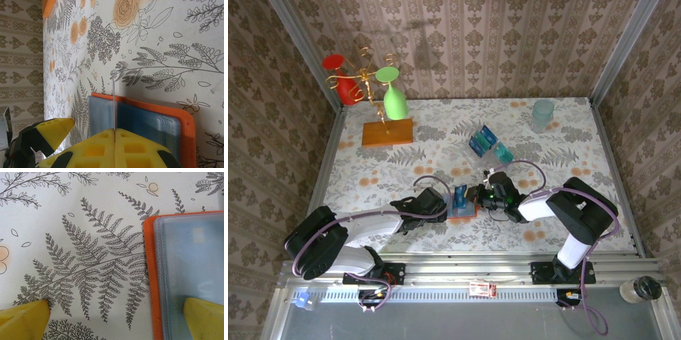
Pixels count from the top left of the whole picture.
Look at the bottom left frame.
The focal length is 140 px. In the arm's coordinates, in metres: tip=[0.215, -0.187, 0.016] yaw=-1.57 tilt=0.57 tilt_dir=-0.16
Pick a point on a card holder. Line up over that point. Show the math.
Card holder: pixel (151, 277)
Going straight down, the gripper lands at: (115, 304)
Error right in the image ~ 0.027 m
Error up in the image ~ 0.018 m
Image right, in the arm's axes = (cos(yaw), sin(yaw)) = (cos(-1.57), sin(-1.57)) = (0.001, -1.000)
Image up, in the arm's axes = (-sin(yaw), cos(yaw)) = (1.000, 0.001)
Move = error right * image right + error up * image up = 0.027 * (0.001, -1.000) + 0.018 * (1.000, 0.001) = (0.018, -0.027) m
New position = tip + move = (0.215, -0.187) + (0.018, -0.027) = (0.233, -0.214) m
Distance to move = sqrt(0.018**2 + (-0.027)**2) = 0.032 m
Lined up before the move (within 0.02 m)? 0.032 >= 0.02, so no
